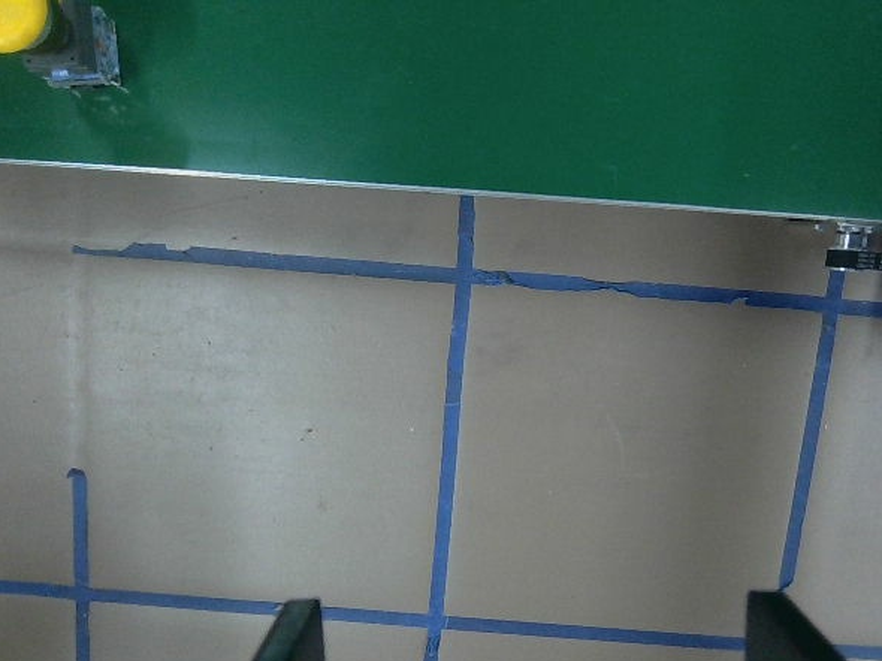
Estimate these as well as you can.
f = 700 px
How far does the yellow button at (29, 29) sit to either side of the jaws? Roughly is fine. Something like 21 centimetres to the left.
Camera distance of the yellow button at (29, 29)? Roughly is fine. Its depth is about 30 centimetres.
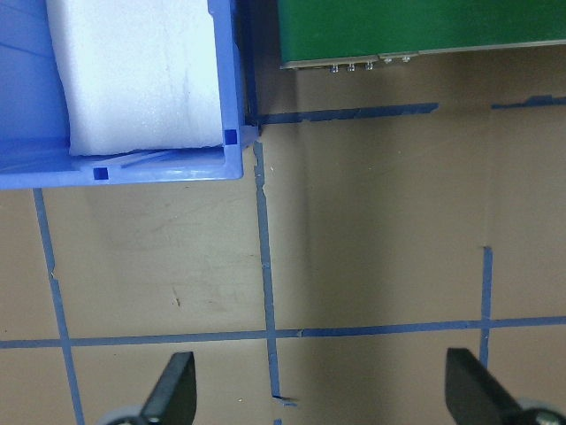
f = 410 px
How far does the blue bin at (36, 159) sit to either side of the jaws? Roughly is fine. Something like 23 centimetres to the left.
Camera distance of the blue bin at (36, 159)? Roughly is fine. Its depth is about 36 centimetres.
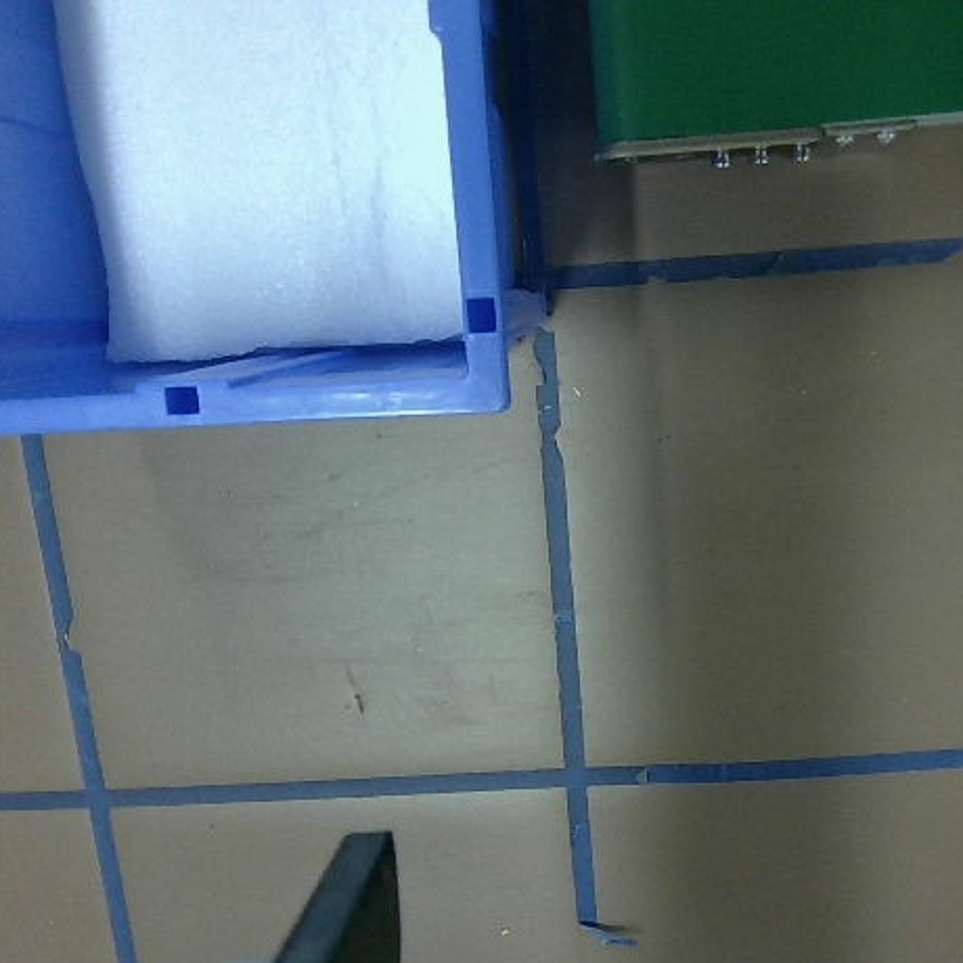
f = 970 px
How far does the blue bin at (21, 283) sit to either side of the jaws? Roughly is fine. Something like 23 centimetres to the left.
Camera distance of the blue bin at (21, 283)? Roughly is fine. Its depth is about 36 centimetres.
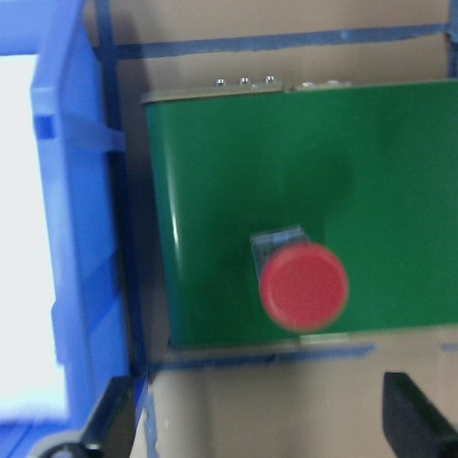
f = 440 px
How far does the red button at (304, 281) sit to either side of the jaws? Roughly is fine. Something like 3 centimetres to the right.
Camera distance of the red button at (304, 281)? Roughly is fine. Its depth is about 21 centimetres.
